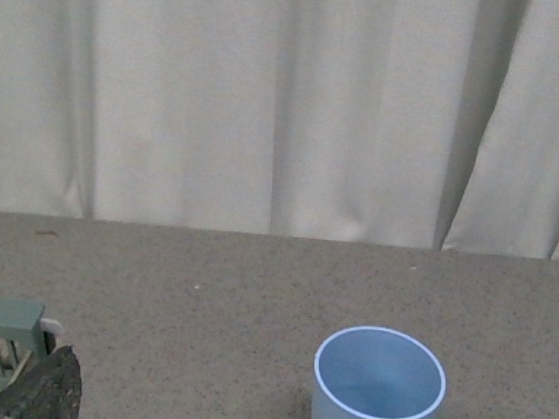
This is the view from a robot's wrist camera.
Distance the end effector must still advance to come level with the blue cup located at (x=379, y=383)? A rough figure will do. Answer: 22 cm or so.
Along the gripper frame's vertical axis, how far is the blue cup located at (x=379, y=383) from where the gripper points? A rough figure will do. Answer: Move 20 cm down.
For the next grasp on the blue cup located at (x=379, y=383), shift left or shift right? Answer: Going by the photo, right.
